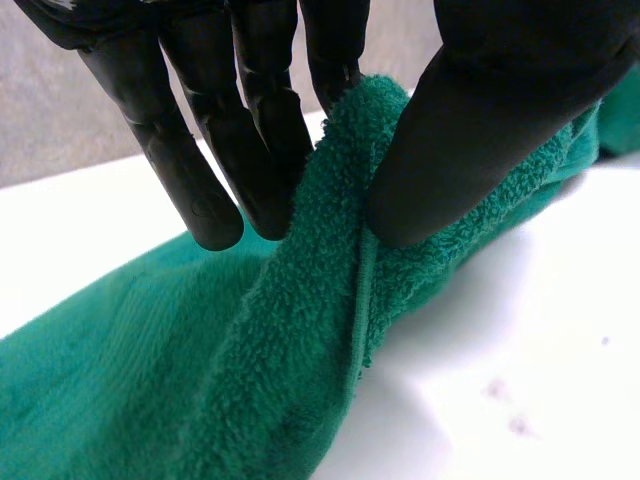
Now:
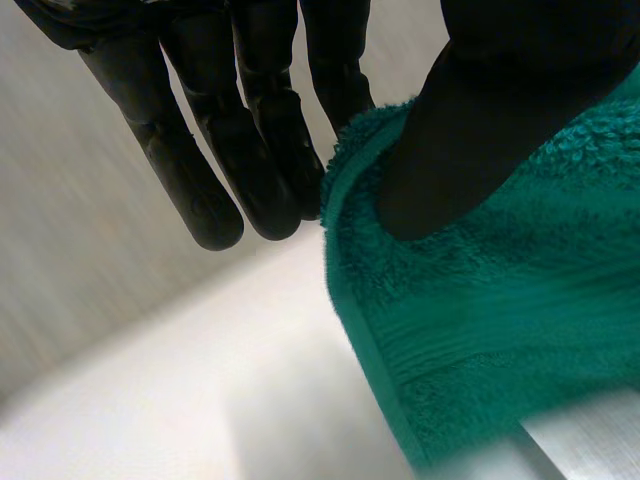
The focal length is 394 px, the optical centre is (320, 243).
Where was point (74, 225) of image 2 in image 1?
out of view
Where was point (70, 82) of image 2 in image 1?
out of view
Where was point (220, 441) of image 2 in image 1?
out of view
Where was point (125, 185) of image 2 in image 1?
out of view
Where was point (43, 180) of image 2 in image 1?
out of view
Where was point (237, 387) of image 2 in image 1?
out of view
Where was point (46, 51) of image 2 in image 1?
out of view
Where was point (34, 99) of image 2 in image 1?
out of view
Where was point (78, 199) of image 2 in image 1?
out of view
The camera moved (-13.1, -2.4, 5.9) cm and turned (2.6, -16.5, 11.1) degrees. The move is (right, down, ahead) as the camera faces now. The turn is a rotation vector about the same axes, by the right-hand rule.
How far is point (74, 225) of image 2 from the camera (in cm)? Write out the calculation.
Same point in image 1: out of view, so can't triangulate
Depth ≈ 53.3 cm
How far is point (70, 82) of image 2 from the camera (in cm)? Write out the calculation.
Same point in image 1: out of view, so can't triangulate
Depth ≈ 50.4 cm
